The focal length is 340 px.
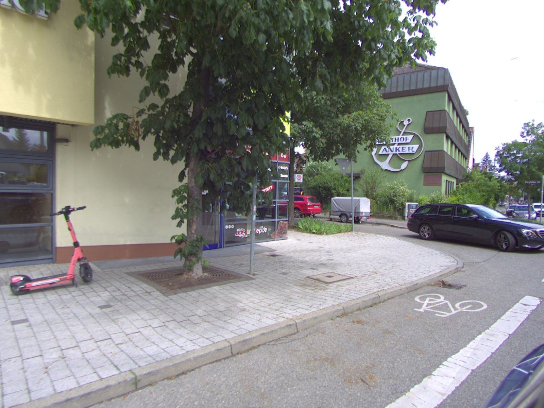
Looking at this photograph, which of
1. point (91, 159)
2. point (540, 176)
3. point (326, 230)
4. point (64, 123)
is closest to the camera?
point (64, 123)

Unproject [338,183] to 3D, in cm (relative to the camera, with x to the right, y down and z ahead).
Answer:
(518, -154, 2672)

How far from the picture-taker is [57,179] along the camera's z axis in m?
6.60

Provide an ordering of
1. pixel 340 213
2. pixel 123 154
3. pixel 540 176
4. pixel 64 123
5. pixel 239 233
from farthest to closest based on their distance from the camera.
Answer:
pixel 540 176 > pixel 340 213 > pixel 239 233 > pixel 123 154 > pixel 64 123

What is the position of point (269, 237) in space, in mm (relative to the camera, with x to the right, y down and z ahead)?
(-93, 1125, 11893)

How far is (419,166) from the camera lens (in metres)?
26.3

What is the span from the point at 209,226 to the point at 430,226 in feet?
28.8

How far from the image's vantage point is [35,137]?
7765 millimetres

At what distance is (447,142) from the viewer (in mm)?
25923

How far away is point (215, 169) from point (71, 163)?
3.07 m

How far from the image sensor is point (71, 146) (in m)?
6.75

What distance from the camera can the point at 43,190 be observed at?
6478mm

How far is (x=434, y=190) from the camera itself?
2580 cm

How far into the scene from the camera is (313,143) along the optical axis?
14.6 m

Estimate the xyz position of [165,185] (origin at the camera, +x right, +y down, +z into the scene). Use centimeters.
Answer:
(-265, -44, 824)

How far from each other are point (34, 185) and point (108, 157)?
1502 mm

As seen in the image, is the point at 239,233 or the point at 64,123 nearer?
the point at 64,123

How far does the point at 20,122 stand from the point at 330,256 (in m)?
7.51

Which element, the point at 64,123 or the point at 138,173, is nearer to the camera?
the point at 64,123

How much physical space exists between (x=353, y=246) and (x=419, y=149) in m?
18.1

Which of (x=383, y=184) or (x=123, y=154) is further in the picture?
(x=383, y=184)

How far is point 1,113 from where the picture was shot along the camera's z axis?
18.1ft

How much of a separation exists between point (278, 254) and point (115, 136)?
16.6 ft
